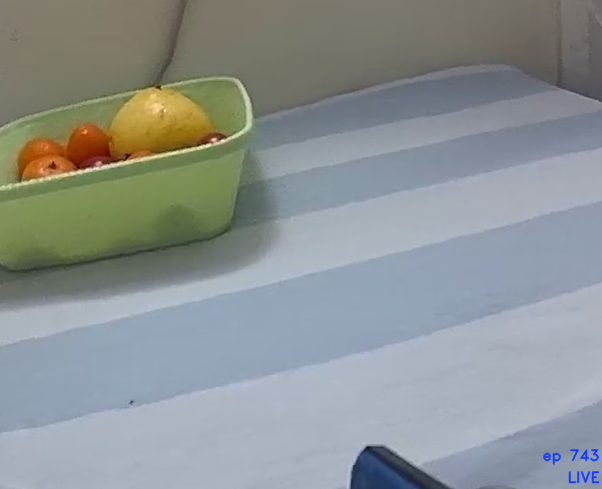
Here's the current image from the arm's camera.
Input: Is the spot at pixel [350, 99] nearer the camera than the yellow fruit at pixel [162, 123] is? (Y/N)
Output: N
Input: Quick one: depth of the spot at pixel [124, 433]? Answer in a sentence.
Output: The photo places the spot at pixel [124, 433] at a depth of 243 mm.
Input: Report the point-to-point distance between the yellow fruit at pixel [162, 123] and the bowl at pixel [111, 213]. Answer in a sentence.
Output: Measured in 3D, the distance from the yellow fruit at pixel [162, 123] to the bowl at pixel [111, 213] is 91 mm.
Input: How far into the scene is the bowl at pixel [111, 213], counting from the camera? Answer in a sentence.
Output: The depth of the bowl at pixel [111, 213] is 344 mm.
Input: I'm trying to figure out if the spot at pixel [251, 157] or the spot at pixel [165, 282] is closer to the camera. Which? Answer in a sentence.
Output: Out of the spot at pixel [251, 157] and the spot at pixel [165, 282], closest to the camera is the spot at pixel [165, 282].
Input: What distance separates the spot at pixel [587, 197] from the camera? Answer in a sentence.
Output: Seen from the camera, the spot at pixel [587, 197] lies at a depth of 370 mm.
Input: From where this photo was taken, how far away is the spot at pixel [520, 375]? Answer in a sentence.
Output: Measured from the camera, the spot at pixel [520, 375] is 252 mm away.
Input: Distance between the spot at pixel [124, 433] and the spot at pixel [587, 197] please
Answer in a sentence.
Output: Taking depth into account, the spot at pixel [124, 433] and the spot at pixel [587, 197] are 280 mm apart.
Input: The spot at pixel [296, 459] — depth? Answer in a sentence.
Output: Looking through the camera, the spot at pixel [296, 459] is about 227 mm away.
